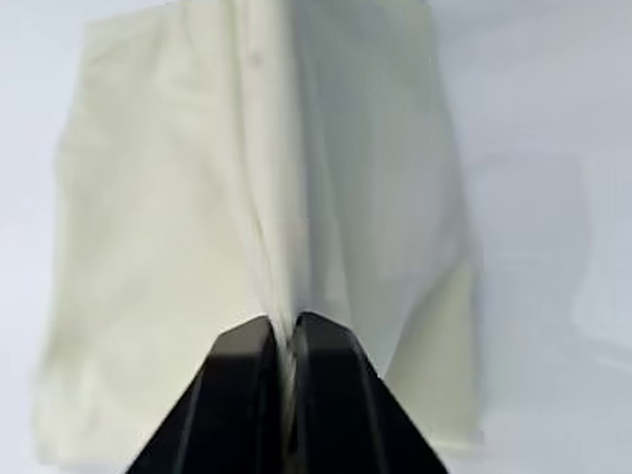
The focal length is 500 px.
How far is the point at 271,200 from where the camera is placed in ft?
0.32

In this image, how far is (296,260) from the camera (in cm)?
9.0

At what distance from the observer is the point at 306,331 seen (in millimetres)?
77

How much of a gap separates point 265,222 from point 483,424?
0.14m

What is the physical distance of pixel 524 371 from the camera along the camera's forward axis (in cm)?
18.9

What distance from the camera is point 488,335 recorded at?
7.69 inches

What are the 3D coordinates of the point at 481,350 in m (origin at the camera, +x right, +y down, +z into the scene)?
(0.065, 0.044, 0.192)

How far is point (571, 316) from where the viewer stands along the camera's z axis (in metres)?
0.19

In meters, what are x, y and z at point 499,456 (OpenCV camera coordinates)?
(0.070, 0.083, 0.178)

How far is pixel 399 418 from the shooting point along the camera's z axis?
62 millimetres

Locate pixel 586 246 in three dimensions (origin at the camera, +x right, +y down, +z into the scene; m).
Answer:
(0.110, 0.004, 0.205)

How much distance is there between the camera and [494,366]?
0.19m

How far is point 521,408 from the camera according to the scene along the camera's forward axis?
0.602 ft

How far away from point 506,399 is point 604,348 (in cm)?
4.2
